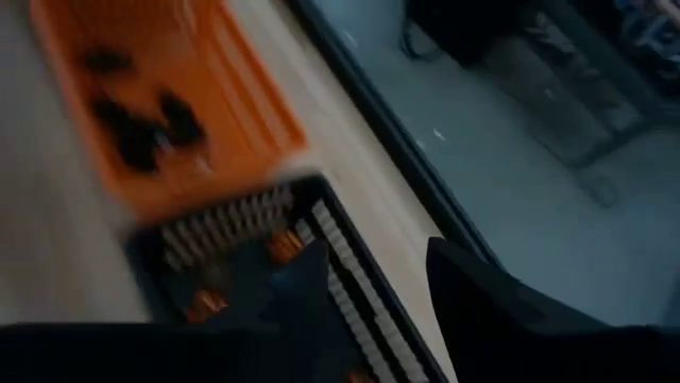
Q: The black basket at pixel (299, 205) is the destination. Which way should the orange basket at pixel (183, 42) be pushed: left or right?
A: right
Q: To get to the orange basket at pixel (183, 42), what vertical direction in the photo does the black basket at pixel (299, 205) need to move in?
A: up
